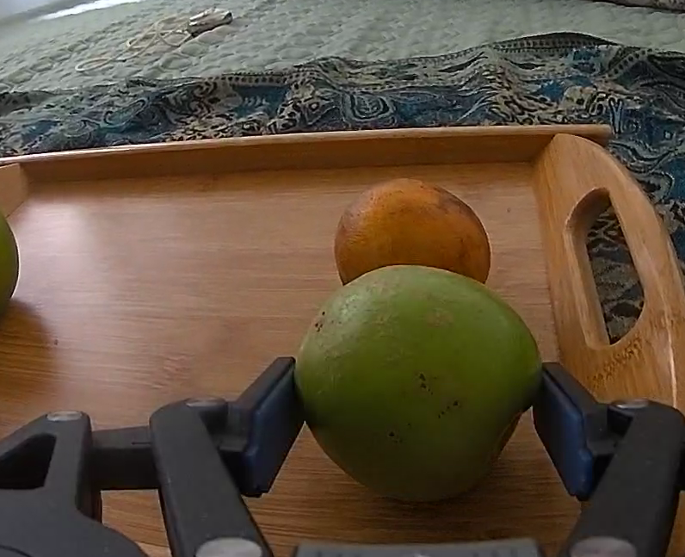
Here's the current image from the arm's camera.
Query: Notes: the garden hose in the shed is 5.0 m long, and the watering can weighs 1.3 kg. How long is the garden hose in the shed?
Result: The garden hose is 5.0 m long.
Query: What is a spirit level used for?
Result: A spirit level is used to check whether a surface is exactly horizontal or vertical.
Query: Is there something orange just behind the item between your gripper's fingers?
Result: Yes, there is an orange fruit just behind it.
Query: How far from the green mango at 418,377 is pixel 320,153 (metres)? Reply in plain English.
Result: Straight line: 0.229 metres.
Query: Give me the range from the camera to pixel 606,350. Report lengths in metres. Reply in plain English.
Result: 0.176 metres, roughly.
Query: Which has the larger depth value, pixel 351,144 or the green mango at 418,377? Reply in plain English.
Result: I'd go with pixel 351,144.
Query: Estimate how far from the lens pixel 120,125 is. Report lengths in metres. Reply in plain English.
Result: Depth: 0.449 metres.
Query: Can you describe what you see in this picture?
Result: Your gripper's dark fingers are around a green fruit on a wooden tray, with an orange fruit behind it, part of another green one at the left edge, and patterned fabric beyond.
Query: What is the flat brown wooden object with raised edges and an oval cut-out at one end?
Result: A wooden serving tray
